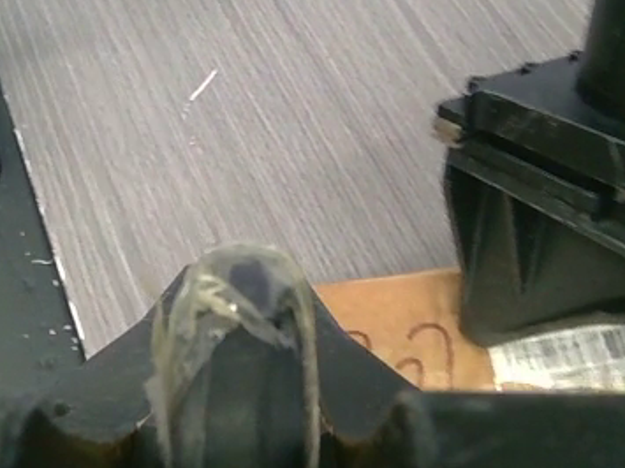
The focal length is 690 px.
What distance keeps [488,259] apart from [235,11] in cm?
23.7

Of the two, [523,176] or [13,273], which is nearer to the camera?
[523,176]

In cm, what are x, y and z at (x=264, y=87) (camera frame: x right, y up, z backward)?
(-2.6, 7.9, -36.7)

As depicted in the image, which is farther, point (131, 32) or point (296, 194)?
point (131, 32)

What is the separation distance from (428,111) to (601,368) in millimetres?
168

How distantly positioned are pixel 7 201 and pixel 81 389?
272 millimetres

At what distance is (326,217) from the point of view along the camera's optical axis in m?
0.337

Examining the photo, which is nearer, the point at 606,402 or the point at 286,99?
the point at 606,402

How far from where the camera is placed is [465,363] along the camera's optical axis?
245 millimetres

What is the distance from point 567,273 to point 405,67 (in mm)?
214

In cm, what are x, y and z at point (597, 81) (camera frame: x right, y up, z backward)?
(6.4, 3.4, -15.9)

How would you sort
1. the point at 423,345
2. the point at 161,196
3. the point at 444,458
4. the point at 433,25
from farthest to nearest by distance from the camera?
the point at 433,25
the point at 161,196
the point at 423,345
the point at 444,458

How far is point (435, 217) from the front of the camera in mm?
342

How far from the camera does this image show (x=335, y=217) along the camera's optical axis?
1.105ft

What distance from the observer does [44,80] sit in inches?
14.05

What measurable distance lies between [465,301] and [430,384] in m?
0.030

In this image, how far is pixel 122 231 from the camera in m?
0.323

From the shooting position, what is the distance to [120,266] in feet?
1.034

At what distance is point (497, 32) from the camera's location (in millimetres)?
398

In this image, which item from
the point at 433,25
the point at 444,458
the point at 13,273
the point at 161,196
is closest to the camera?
the point at 444,458

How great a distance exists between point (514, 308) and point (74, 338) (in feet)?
0.613

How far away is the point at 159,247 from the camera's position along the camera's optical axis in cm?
32.2

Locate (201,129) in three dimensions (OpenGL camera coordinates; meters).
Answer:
(-0.058, 0.054, -0.352)
